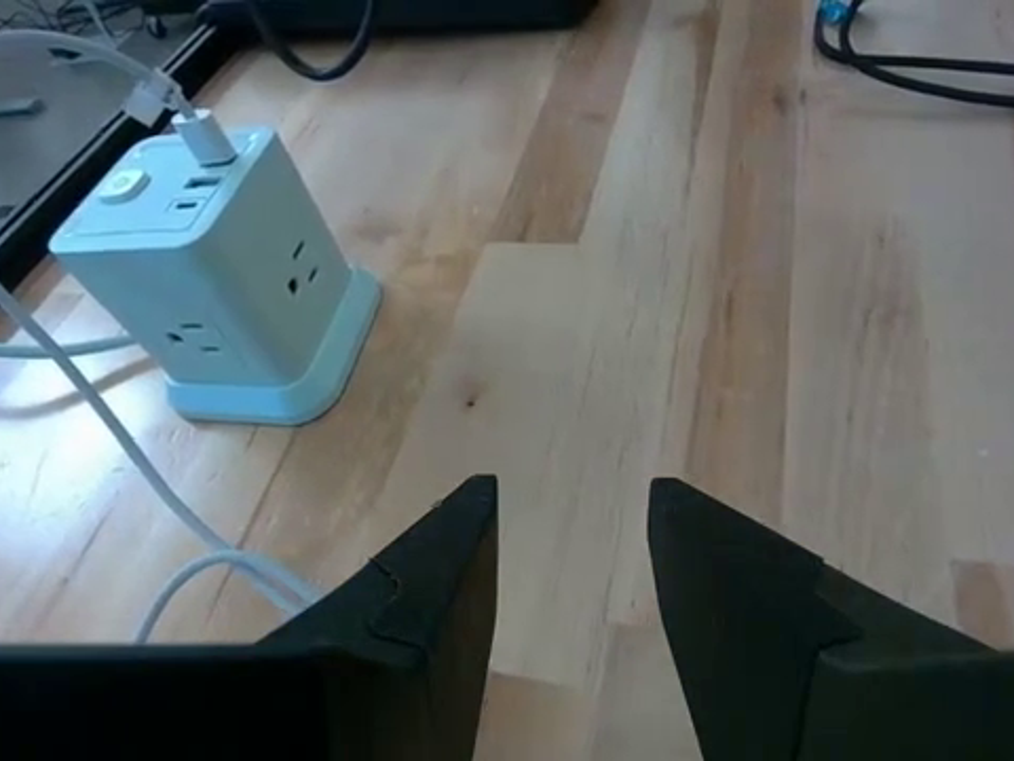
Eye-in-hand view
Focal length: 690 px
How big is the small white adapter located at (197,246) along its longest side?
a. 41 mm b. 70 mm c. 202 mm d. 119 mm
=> d
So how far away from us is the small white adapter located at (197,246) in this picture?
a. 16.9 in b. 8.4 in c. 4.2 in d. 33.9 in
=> b
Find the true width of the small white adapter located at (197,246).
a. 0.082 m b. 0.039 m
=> a
